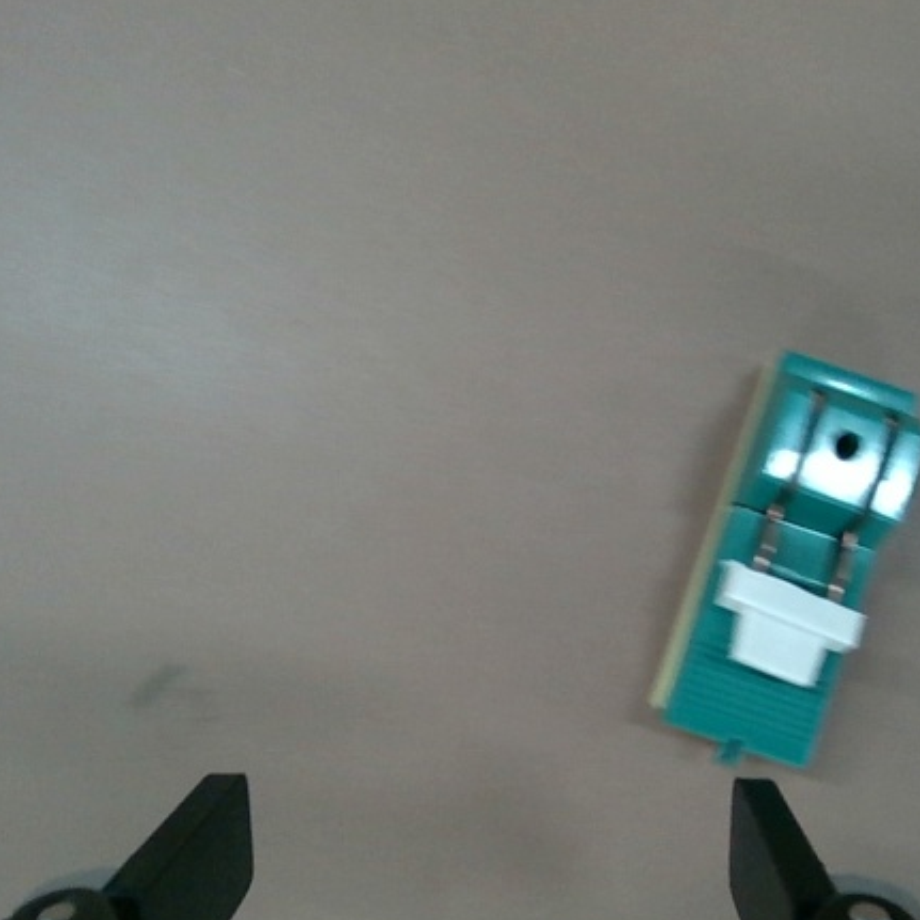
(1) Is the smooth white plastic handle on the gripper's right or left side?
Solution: right
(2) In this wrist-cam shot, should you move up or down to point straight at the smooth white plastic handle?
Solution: up
